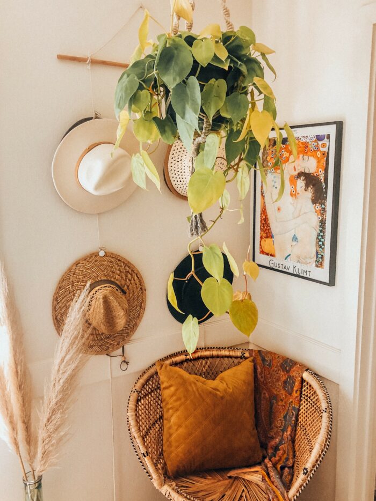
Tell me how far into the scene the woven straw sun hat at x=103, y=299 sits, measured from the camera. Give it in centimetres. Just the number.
263
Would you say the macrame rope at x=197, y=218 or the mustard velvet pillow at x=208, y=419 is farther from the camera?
mustard velvet pillow
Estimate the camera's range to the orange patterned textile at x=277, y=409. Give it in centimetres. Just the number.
288
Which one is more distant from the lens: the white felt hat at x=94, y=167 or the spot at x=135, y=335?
spot at x=135, y=335
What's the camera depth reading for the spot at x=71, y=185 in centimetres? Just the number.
264
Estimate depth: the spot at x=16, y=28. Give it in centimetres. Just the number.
251
